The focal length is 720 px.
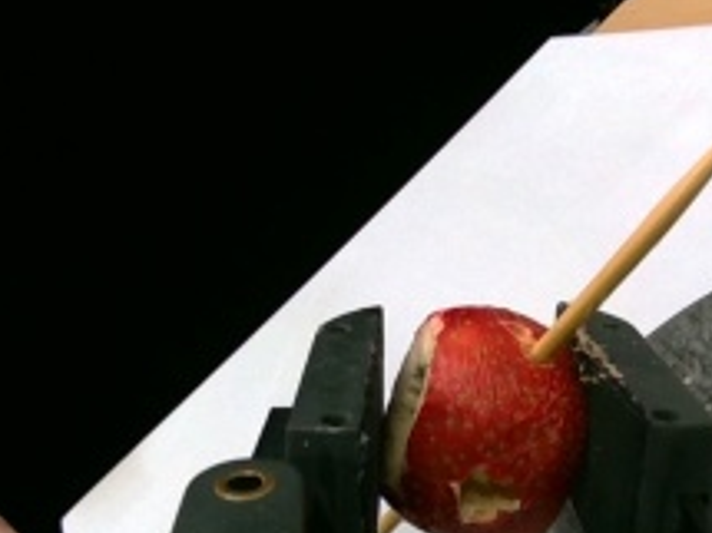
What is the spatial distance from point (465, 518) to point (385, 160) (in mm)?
1043

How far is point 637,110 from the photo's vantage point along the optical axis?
1.379 ft

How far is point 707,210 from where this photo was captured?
1.053 ft

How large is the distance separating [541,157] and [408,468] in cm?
39.6

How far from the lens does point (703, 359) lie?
239 millimetres

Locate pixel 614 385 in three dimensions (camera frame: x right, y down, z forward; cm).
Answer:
(3.0, 1.4, 7.9)

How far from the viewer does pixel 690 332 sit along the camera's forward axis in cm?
24.7

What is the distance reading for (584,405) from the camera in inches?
3.41

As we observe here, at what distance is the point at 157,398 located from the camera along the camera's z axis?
1072 mm

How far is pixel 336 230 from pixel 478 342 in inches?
40.30

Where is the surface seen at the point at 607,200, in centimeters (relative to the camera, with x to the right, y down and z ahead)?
(13.5, -3.5, 37.7)

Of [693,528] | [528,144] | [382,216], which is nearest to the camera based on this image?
[693,528]

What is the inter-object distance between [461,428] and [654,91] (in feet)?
1.31

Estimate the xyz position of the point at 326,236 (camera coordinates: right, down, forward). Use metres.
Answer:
(-0.042, -0.044, 1.107)

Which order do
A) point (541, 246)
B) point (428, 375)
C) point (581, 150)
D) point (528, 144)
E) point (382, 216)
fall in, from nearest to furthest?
point (428, 375) → point (541, 246) → point (581, 150) → point (528, 144) → point (382, 216)

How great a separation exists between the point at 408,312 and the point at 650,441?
1.154ft

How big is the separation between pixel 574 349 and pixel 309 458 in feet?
0.13

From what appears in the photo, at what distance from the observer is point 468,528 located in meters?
0.09

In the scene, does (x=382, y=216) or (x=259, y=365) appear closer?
(x=259, y=365)

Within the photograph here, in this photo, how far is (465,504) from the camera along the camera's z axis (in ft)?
0.28

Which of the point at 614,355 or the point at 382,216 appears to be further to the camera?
the point at 382,216

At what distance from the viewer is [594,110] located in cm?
45.3
